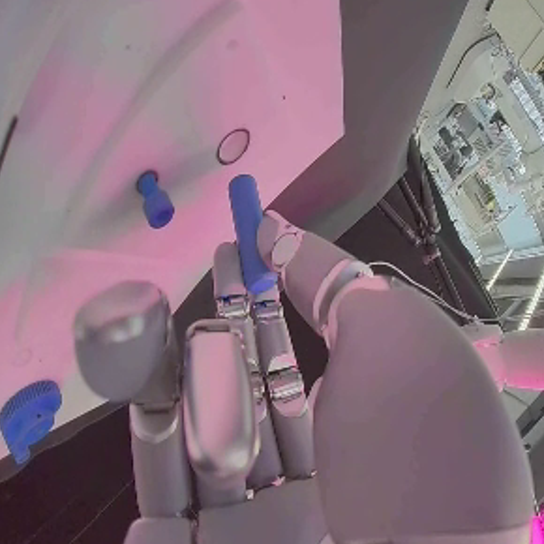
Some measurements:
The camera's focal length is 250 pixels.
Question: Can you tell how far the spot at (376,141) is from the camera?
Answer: Approx. 289mm.

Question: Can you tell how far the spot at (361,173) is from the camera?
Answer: Approx. 353mm.

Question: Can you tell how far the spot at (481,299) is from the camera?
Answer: Approx. 1155mm.

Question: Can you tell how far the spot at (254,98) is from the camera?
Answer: Approx. 129mm.

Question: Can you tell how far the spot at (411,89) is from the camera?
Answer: Approx. 225mm.

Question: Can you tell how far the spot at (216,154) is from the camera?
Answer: Approx. 142mm.

